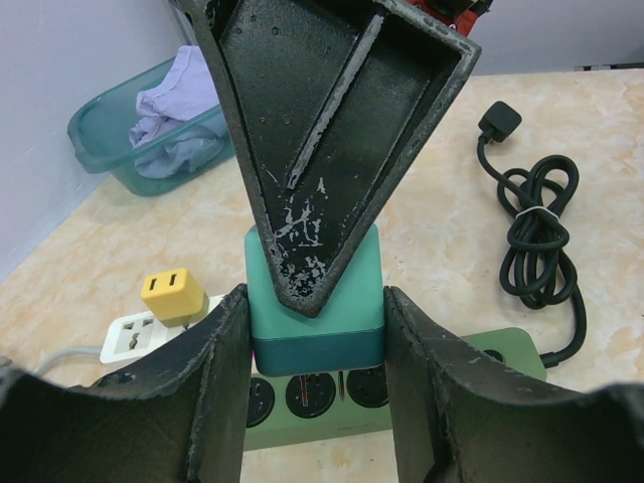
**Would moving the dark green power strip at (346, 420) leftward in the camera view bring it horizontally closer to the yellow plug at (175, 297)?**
yes

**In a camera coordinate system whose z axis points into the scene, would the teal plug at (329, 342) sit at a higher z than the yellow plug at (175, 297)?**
no

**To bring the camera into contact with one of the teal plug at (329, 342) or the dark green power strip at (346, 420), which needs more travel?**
the dark green power strip

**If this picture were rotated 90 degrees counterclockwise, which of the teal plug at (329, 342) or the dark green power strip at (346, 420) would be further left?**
the teal plug

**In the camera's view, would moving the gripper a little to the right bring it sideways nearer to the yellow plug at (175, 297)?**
no

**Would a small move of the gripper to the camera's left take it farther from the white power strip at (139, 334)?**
no

